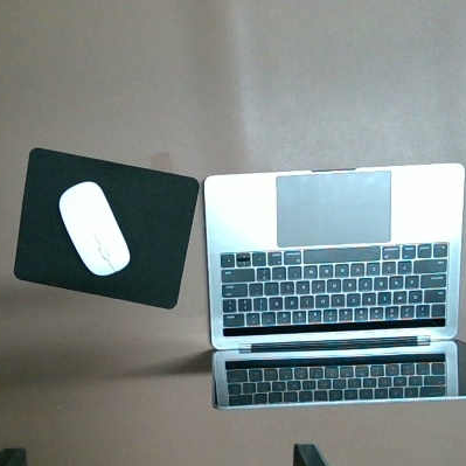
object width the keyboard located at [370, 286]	9.9 cm
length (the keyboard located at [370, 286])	27.0 cm
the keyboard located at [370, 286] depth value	54.3 cm
